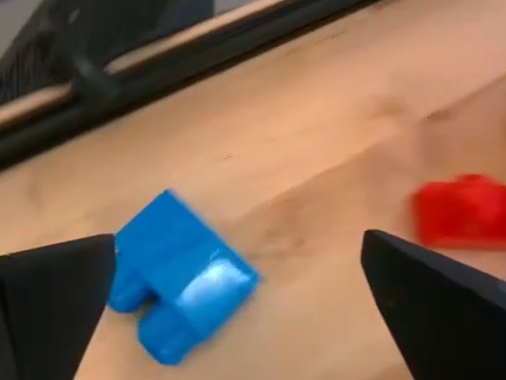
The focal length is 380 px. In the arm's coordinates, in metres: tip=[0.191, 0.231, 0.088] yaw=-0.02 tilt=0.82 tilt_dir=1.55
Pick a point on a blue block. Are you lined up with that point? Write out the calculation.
Blue block: at (176, 276)
Where the gripper would land, going straight down: (228, 291)
Gap right in the image ≈ -0.023 m
Gap up in the image ≈ 0.008 m
Image right, in the arm's axes = (cos(yaw), sin(yaw)) = (cos(-0.02), sin(-0.02)) = (1.000, -0.020)
Image up, in the arm's axes = (-sin(yaw), cos(yaw)) = (0.020, 1.000)
Move = gap right * image right + gap up * image up = -0.023 * (1.000, -0.020) + 0.008 * (0.020, 1.000) = (-0.023, 0.008) m
Target = tip + move = (0.191, 0.231) + (-0.023, 0.008) = (0.168, 0.239) m
Length of the move = sqrt((-0.023)^2 + 0.008^2) = 0.024 m
Lined up (within 0.02 m)? 0.024 >= 0.02, so no
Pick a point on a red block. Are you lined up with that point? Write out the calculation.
Red block: at (487, 212)
Where the gripper would land, going straight down: (228, 291)
Gap right in the image ≈ 0.124 m
Gap up in the image ≈ 0.035 m
Image right, in the arm's axes = (cos(yaw), sin(yaw)) = (cos(-0.02), sin(-0.02)) = (1.000, -0.020)
Image up, in the arm's axes = (-sin(yaw), cos(yaw)) = (0.020, 1.000)
Move = gap right * image right + gap up * image up = 0.124 * (1.000, -0.020) + 0.035 * (0.020, 1.000) = (0.125, 0.033) m
Target = tip + move = (0.191, 0.231) + (0.125, 0.033) = (0.316, 0.264) m
Length of the move = sqrt(0.125^2 + 0.033^2) = 0.129 m
Lined up (within 0.02 m)? 0.129 >= 0.02, so no
